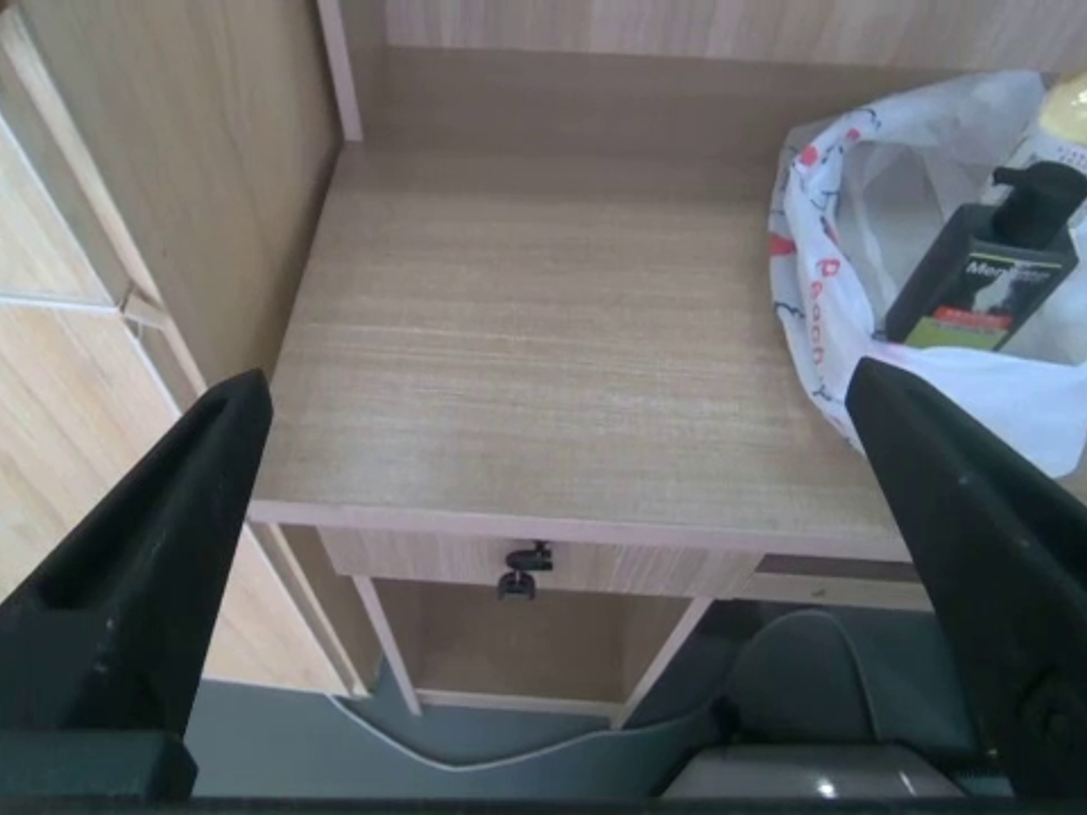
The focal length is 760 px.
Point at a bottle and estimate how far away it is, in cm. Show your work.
Pixel: (997, 261)
Edge pixels: (946, 222), (1039, 305)
Size in the image = sqrt((1039 - 946)^2 + (305 - 222)^2) = 125 px
Real size ≈ 7.2 cm
Depth = focal length * real size / size in the image = 760 * 7.2 / 125 = 43.8 cm
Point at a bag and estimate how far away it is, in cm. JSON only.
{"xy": [882, 168], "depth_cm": 56.4}
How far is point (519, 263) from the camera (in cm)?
52.3
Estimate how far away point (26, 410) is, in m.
0.444
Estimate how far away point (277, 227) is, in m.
0.505
